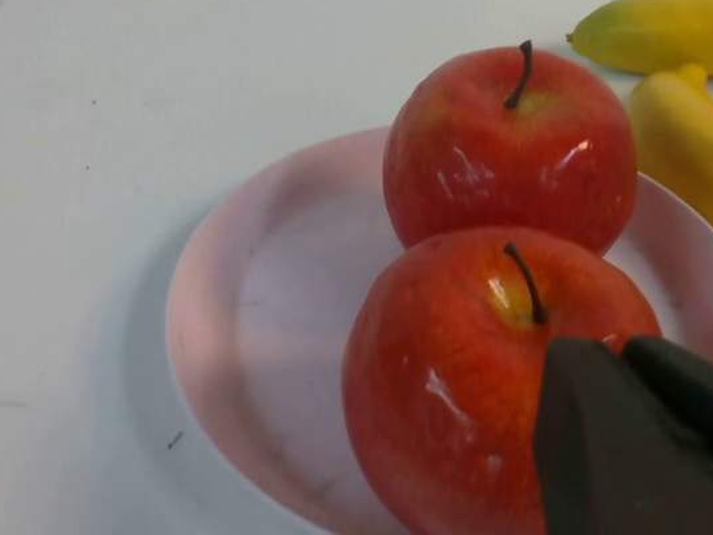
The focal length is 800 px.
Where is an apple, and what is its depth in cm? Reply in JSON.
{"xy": [511, 136], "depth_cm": 22.7}
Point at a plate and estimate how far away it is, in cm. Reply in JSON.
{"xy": [274, 274], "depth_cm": 29.7}
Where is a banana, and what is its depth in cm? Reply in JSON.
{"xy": [663, 29], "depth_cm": 36.0}
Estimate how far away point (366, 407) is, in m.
0.187
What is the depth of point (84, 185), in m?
0.346
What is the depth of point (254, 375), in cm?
26.4
